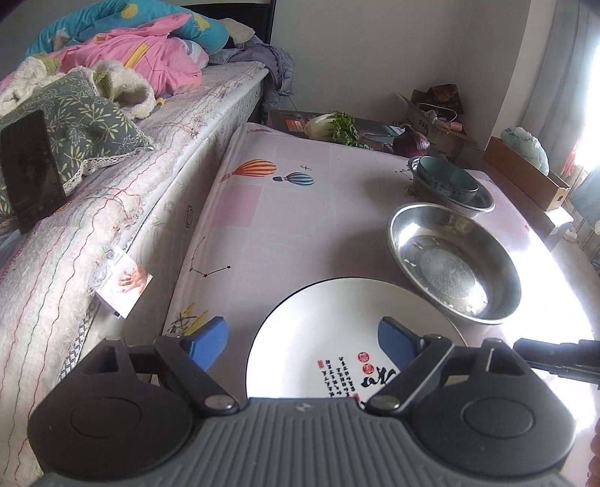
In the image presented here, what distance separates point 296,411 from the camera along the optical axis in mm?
57

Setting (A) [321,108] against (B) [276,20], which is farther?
(A) [321,108]

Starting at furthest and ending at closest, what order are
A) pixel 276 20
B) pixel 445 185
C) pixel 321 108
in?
pixel 321 108 → pixel 276 20 → pixel 445 185

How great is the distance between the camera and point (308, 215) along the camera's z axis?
360 millimetres

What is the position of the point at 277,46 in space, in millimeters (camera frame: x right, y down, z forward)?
(-159, -1362, 1444)

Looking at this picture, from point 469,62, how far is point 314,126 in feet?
5.324

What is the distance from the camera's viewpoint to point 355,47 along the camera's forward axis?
1.446 m

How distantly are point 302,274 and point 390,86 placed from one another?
190.0cm

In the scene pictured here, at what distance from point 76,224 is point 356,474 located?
0.892 feet

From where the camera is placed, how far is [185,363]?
76 mm

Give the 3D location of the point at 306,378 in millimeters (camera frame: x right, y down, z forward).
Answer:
(3, 95, 203)

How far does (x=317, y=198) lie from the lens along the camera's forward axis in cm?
39.3

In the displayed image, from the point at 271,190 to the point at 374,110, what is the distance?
175.3cm

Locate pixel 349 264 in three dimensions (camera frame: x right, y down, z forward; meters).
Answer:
(0.052, 0.009, 0.307)

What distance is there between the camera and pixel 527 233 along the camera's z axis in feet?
1.431

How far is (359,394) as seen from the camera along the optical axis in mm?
196

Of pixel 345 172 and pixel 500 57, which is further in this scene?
pixel 500 57

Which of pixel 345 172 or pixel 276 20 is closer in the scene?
pixel 345 172

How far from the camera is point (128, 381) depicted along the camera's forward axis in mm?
60

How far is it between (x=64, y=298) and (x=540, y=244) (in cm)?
72.6

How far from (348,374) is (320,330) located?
43 millimetres

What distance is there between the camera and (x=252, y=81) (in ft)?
3.043

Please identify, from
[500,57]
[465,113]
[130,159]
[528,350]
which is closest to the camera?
[528,350]
